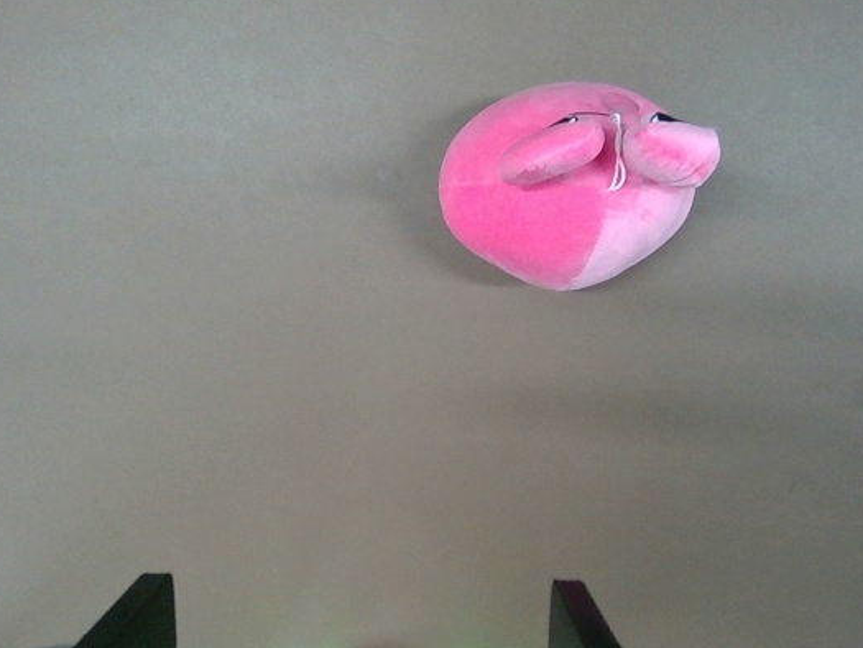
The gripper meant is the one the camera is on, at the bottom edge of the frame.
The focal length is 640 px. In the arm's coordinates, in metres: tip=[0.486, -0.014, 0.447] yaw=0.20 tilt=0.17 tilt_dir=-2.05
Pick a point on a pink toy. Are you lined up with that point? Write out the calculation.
Pink toy: at (571, 201)
Where the gripper would land: (441, 343)
Gap right in the image: about 0.090 m
Gap up in the image: about 0.115 m
Image right, in the arm's axes = (cos(yaw), sin(yaw)) = (cos(0.20), sin(0.20)) = (0.980, 0.199)
Image up, in the arm's axes = (-sin(yaw), cos(yaw)) = (-0.199, 0.980)
Move = gap right * image right + gap up * image up = 0.090 * (0.980, 0.199) + 0.115 * (-0.199, 0.980) = (0.065, 0.131) m
Target = tip + move = (0.486, -0.014) + (0.065, 0.131) = (0.551, 0.117) m
Length of the move = sqrt(0.065^2 + 0.131^2) = 0.146 m
Lined up (within 0.02 m)? 0.146 >= 0.02, so no
